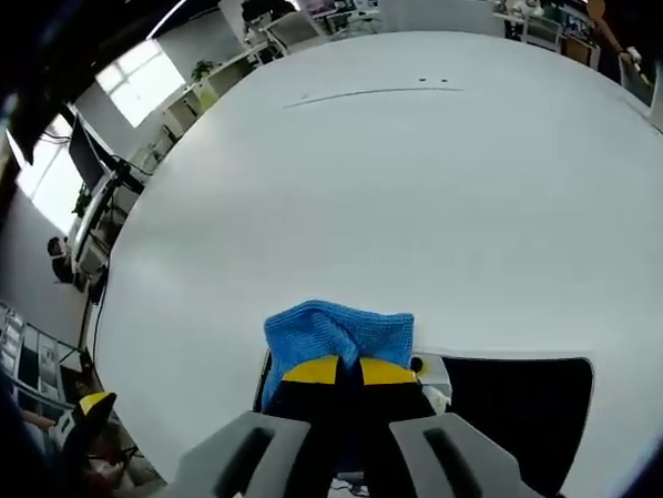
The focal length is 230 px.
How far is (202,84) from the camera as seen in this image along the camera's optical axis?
8.424 feet

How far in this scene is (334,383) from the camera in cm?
8.2

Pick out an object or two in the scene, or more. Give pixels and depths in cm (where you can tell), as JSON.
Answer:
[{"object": "mirror", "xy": [518, 412]}, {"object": "worktop", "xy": [390, 195], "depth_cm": 18.7}, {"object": "cleaning cloth", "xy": [340, 331], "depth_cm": 10.8}]

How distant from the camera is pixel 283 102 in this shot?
1.246ft

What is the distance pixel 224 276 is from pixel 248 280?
0.032 m

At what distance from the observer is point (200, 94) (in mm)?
2721

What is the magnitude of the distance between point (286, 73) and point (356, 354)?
70.1 centimetres

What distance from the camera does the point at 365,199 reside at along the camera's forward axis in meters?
0.194

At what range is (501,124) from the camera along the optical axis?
0.189 meters

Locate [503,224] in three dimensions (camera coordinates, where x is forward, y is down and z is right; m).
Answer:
(0.141, -0.019, 0.130)

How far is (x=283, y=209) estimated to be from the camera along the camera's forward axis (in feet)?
0.726

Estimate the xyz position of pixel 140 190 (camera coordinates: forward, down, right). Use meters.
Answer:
(0.601, -0.213, -0.679)

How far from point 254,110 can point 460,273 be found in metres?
0.487

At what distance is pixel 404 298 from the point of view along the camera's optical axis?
14.3 cm

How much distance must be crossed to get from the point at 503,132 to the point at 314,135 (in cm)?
23.1

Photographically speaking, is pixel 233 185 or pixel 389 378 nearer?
pixel 389 378

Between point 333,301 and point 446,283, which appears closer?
point 446,283
